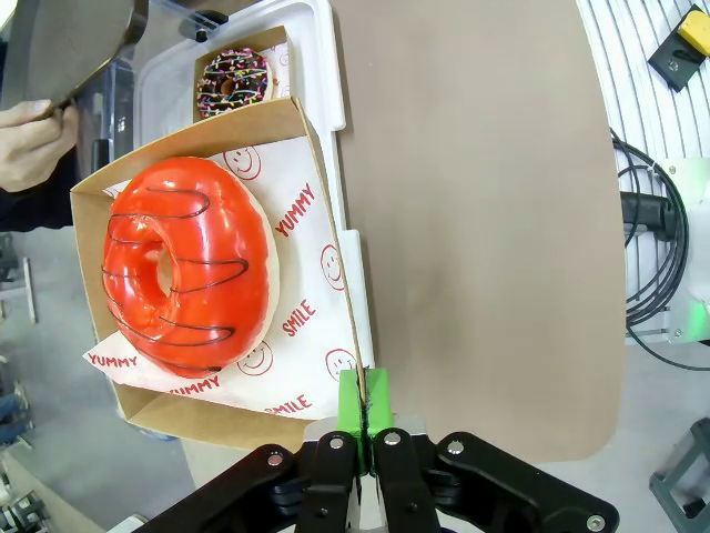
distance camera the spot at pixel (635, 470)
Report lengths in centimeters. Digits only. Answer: 96.3
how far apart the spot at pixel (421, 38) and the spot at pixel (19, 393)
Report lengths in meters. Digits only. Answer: 4.329
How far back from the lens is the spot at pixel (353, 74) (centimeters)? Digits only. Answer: 38.1
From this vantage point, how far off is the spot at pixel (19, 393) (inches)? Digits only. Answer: 108.9
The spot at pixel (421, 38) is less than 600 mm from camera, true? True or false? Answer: True
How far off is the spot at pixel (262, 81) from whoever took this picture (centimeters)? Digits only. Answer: 38.0
